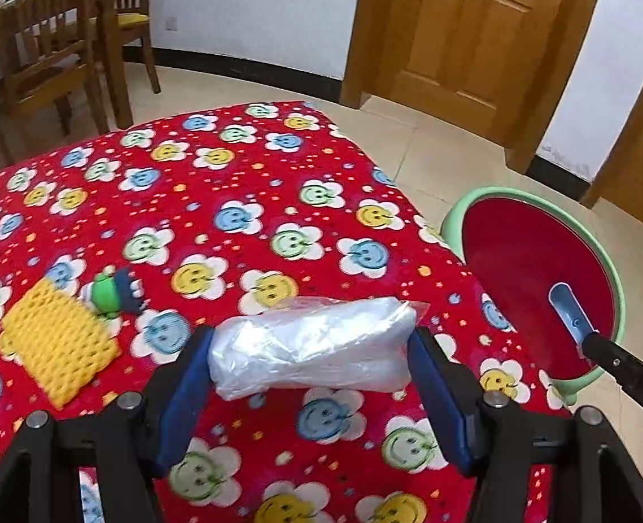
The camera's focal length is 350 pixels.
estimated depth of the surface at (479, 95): 4.8 ft.
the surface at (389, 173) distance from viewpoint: 4.2 ft.
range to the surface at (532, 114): 4.1 ft.
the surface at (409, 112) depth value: 5.4 ft.
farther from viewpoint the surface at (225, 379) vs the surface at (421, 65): The surface at (421, 65).
